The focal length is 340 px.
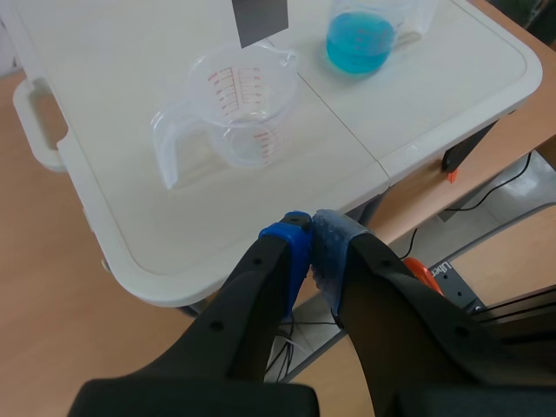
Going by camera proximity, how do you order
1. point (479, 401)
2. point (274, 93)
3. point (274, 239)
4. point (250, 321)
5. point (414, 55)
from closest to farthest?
point (479, 401) → point (250, 321) → point (274, 239) → point (274, 93) → point (414, 55)

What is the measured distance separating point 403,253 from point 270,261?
1.17 meters

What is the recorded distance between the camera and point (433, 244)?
3.999 ft

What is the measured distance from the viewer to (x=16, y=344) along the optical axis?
473 mm

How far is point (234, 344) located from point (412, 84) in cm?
40.5

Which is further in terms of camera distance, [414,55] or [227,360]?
[414,55]

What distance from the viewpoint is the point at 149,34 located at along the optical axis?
424mm

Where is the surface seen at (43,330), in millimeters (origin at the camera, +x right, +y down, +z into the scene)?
(-339, 164, 481)

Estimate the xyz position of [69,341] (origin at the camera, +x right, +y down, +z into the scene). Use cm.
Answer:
(-29.8, 17.8, 47.6)

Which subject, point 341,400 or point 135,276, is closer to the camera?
point 135,276

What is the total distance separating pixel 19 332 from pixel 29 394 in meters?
0.09

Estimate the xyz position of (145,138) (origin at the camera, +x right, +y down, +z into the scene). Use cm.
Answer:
(-14.3, -8.1, 35.8)

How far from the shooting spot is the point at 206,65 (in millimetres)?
301

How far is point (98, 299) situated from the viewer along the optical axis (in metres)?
0.50

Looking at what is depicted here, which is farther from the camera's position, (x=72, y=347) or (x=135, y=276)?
(x=72, y=347)

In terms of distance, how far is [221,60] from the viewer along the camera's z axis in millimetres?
303

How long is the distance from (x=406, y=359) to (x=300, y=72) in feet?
1.25

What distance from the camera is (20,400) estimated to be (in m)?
0.45

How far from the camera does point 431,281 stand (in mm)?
481

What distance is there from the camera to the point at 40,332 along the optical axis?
0.48 meters

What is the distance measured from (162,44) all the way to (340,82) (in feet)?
0.73

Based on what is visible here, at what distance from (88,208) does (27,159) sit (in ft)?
1.28

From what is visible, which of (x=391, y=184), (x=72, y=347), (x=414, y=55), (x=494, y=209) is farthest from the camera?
(x=494, y=209)
